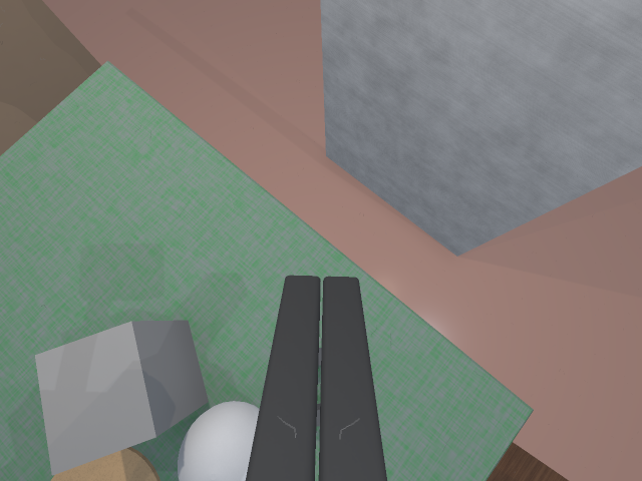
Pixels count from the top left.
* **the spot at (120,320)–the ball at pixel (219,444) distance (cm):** 14.7
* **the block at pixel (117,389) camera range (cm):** 19.6
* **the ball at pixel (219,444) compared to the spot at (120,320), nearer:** ball at pixel (219,444)
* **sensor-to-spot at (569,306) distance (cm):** 99.3
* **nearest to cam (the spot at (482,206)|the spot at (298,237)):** spot at (298,237)
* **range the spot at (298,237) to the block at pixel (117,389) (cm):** 16.8
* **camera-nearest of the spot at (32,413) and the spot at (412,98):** spot at (32,413)
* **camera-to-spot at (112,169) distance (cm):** 31.9
